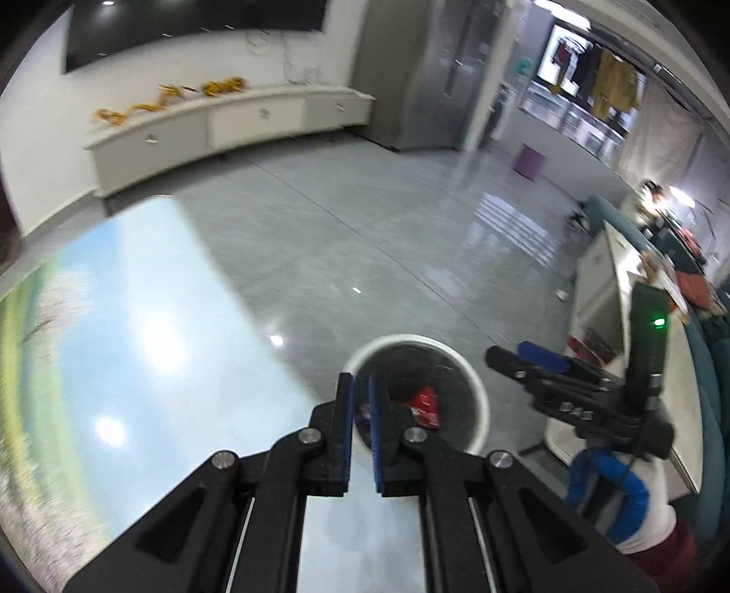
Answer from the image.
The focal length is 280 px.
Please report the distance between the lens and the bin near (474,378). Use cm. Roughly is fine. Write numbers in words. forty-six centimetres
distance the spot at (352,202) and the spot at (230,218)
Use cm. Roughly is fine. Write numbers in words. fifty-six centimetres
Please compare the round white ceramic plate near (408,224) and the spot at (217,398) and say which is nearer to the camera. round white ceramic plate not found
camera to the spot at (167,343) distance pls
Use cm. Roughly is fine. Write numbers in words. eighteen centimetres
